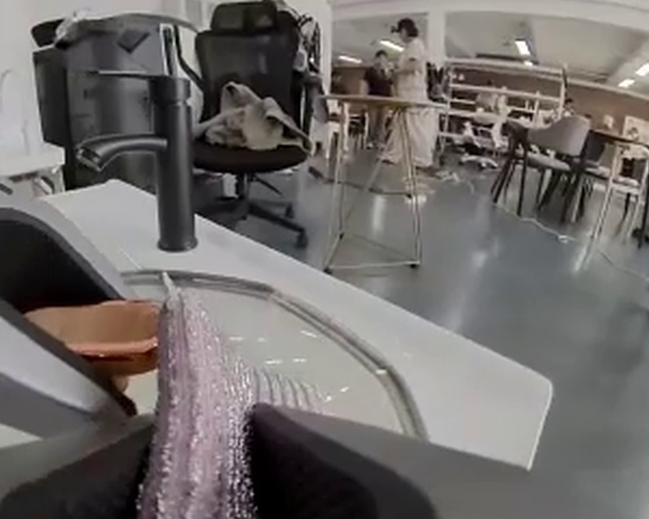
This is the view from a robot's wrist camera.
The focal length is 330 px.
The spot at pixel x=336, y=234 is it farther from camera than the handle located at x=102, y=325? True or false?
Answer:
True
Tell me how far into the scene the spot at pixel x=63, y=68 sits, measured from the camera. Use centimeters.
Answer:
Roughly 116.0 centimeters.
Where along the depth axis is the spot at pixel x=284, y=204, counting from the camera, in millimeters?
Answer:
The camera is 1737 millimeters from the spot at pixel x=284, y=204.
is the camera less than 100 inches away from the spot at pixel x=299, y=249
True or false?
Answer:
True
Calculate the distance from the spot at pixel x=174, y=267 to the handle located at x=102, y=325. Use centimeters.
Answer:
Around 19.6 centimeters.
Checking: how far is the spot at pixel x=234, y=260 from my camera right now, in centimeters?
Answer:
30.5 centimeters, roughly.
